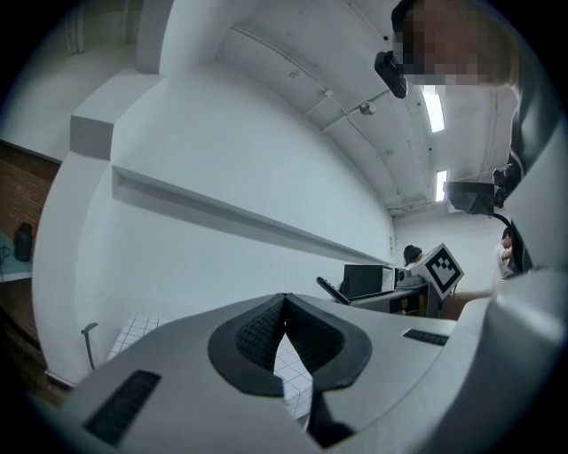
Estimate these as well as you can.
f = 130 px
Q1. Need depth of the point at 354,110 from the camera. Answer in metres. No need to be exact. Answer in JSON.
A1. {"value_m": 1.3}

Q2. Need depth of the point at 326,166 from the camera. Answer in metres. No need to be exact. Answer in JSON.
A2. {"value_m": 1.6}

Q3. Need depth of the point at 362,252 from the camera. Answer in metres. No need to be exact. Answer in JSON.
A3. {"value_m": 1.9}

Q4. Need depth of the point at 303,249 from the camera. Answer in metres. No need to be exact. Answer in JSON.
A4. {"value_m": 1.3}

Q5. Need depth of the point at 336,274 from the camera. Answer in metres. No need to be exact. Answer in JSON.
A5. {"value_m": 1.6}

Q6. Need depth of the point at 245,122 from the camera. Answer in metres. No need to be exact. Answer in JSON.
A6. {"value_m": 0.9}

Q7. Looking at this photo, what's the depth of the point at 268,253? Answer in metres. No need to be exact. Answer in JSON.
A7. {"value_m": 1.1}

